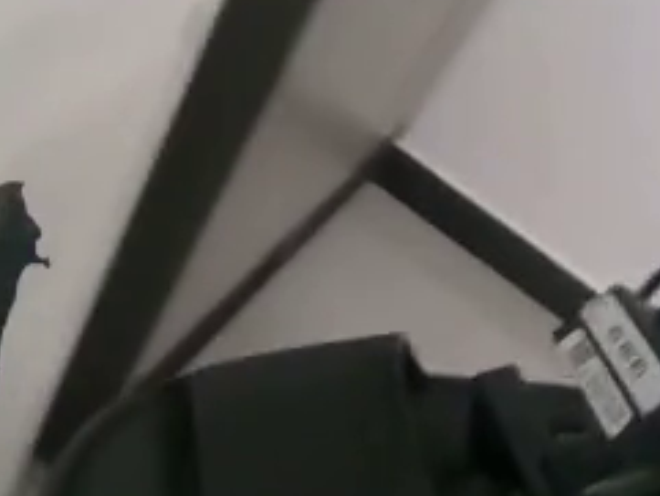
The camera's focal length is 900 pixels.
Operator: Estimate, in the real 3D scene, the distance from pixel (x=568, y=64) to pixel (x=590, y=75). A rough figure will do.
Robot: Looks like 3 cm.
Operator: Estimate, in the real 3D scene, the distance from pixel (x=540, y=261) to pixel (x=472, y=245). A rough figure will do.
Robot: Looks like 10 cm.
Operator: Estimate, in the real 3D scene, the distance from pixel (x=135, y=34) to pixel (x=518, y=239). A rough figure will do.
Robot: Looks like 91 cm.
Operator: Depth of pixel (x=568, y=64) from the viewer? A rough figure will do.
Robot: 106 cm from the camera.
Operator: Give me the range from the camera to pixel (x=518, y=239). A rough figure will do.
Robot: 121 cm, roughly.
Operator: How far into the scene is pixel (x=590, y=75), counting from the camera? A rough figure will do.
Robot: Around 106 cm.
